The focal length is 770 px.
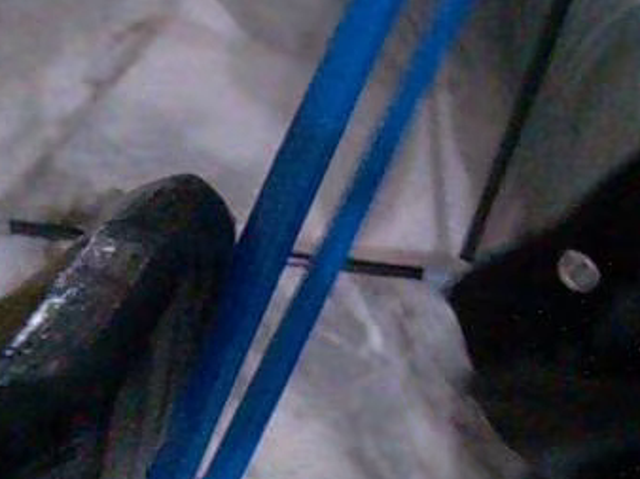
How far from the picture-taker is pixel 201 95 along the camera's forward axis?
98.8 centimetres

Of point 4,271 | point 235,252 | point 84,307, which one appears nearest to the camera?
point 84,307

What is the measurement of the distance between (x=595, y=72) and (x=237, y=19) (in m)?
0.534

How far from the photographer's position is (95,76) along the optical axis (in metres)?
0.969

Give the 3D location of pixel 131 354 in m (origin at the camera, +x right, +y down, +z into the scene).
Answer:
(-0.016, 0.010, 0.066)

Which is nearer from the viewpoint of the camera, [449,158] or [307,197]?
[307,197]

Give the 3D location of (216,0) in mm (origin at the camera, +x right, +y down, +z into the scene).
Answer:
(-136, -323, 1073)

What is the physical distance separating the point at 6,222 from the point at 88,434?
2.706 ft

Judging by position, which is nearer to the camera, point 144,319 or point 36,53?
point 144,319

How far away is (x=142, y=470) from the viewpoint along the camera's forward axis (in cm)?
7.9

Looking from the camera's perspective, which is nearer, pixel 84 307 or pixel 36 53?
pixel 84 307

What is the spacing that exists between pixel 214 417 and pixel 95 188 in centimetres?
83.1

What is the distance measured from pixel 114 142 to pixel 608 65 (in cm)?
56.0

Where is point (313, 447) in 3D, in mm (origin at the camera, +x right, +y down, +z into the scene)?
(-6, 222, 807)

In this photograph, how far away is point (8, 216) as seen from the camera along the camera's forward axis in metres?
0.856

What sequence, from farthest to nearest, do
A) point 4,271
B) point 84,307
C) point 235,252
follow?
1. point 4,271
2. point 235,252
3. point 84,307

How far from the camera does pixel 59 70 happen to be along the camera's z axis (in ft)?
3.157

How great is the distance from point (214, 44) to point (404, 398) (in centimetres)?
52.4

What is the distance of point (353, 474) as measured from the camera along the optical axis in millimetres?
800

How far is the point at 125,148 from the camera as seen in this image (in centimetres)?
92.8

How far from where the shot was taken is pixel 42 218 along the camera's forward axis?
86.5 centimetres

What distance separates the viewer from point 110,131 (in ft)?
3.067

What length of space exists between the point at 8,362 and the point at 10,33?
1007 millimetres
